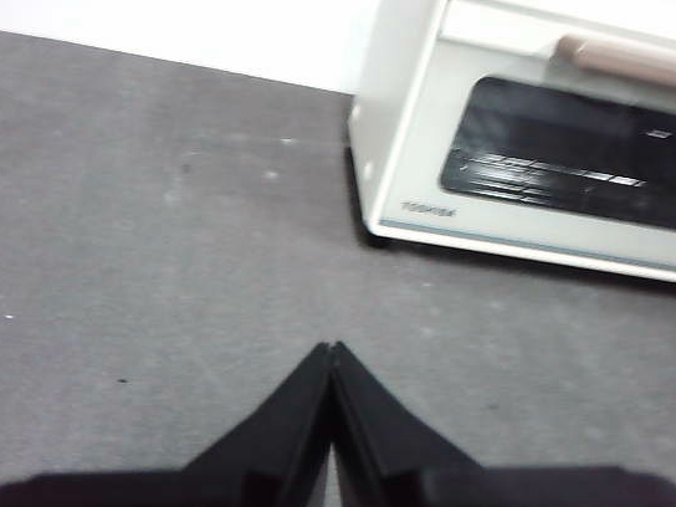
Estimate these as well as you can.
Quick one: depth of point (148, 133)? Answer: About 535 millimeters.
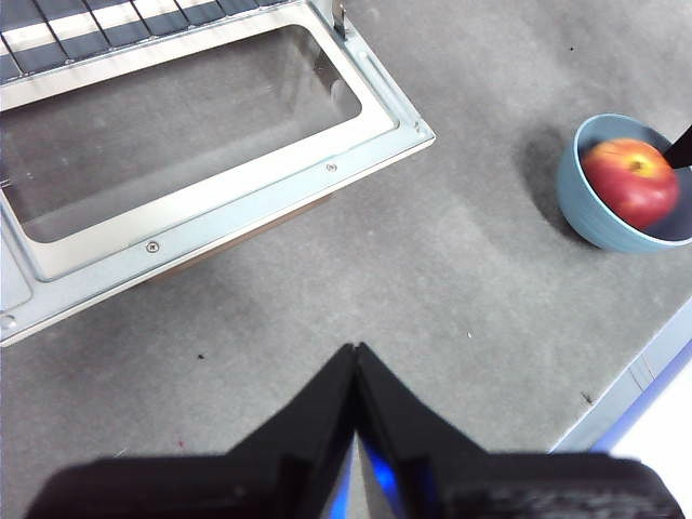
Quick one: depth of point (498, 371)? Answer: About 351 millimeters.
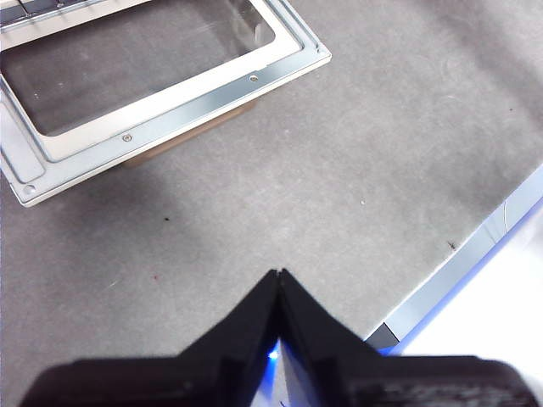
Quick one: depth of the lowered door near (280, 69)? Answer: About 353 millimeters.
